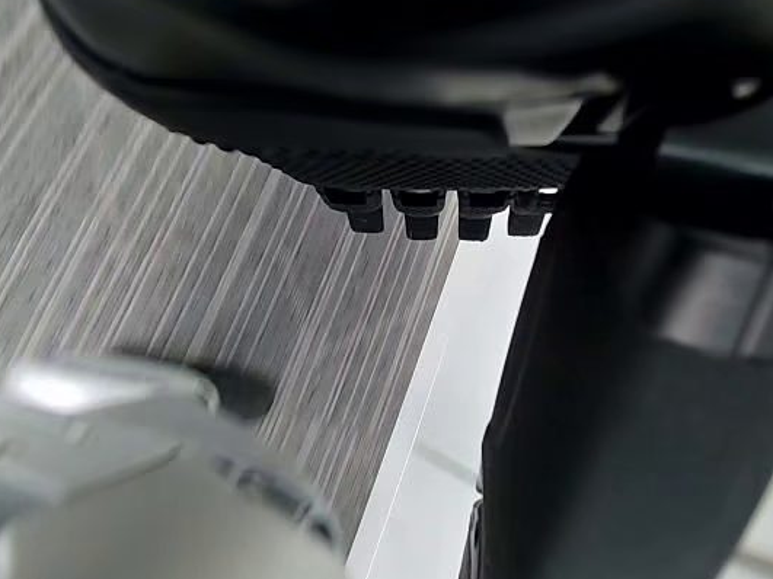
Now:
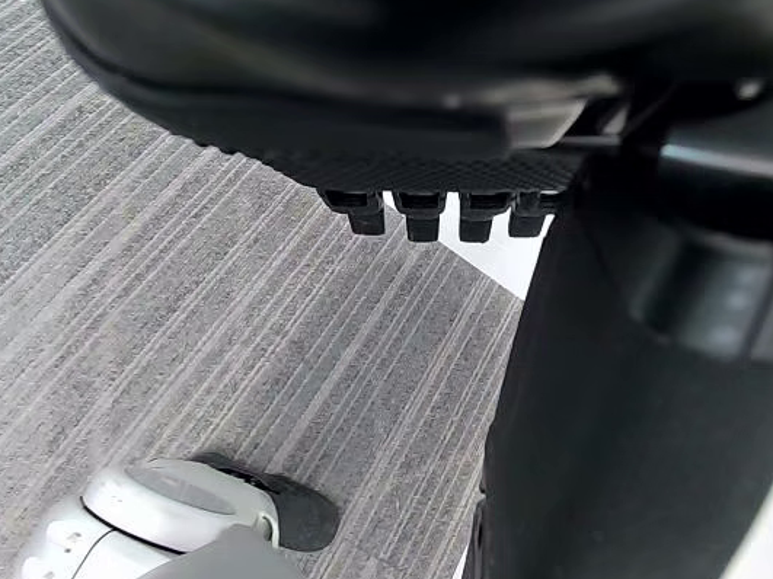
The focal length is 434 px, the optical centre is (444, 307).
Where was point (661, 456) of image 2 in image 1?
on the gripper
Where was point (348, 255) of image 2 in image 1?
hidden
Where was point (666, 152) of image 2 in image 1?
on the gripper
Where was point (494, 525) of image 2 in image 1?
on the gripper
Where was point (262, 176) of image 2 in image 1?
hidden
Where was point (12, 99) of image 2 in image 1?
out of view
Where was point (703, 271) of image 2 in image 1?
on the gripper
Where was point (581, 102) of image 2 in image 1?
on the gripper
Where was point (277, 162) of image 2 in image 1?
on the gripper
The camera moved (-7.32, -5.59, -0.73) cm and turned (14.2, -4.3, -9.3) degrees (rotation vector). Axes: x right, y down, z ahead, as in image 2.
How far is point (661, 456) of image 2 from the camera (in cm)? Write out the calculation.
In image 1: it moves with the camera, so can't triangulate
Depth by eye ≈ 4.8 cm
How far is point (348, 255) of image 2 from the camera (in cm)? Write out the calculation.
In image 1: hidden, so can't triangulate
Depth by eye ≈ 64.4 cm
